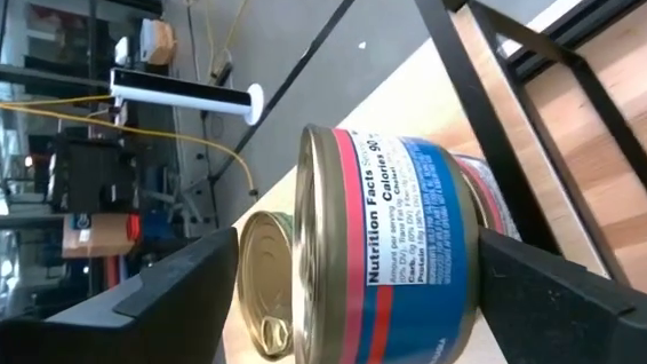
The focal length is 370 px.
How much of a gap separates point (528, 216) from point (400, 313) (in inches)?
2.62

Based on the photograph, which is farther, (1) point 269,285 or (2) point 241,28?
(2) point 241,28

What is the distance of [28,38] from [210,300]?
4497 millimetres

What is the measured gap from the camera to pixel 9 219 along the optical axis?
9.442ft

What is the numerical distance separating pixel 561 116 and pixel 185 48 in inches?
161.09

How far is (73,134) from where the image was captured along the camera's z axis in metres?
2.10

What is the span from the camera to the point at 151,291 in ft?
0.22

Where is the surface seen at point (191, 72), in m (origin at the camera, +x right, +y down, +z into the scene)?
(-1.320, -1.092, 3.663)

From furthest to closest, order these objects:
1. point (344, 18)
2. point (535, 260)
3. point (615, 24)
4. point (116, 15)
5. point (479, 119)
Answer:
point (116, 15), point (344, 18), point (615, 24), point (479, 119), point (535, 260)

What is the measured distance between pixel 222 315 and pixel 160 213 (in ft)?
10.15

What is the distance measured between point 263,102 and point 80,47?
7.999 ft

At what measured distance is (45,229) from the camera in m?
2.99

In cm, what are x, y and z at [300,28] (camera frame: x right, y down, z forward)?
(-14.0, -92.0, 219.6)

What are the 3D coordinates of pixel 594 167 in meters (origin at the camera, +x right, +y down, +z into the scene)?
(0.196, -0.010, 0.266)

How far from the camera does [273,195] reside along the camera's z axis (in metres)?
0.35

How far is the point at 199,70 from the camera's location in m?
3.50

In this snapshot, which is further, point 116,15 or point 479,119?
point 116,15

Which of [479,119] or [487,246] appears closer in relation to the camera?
[487,246]

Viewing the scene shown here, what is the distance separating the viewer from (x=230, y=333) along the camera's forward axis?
0.42 meters

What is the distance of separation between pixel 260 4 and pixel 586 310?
2.92m

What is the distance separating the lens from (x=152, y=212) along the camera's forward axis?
2.87 meters

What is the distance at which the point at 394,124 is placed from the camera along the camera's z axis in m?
0.22

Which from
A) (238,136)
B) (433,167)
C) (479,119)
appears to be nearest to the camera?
(433,167)
